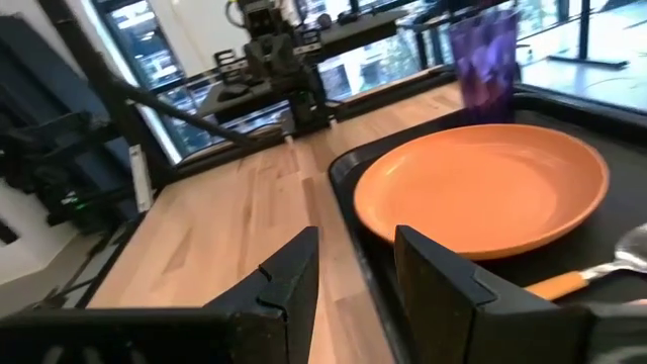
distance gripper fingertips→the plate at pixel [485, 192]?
0.322 m
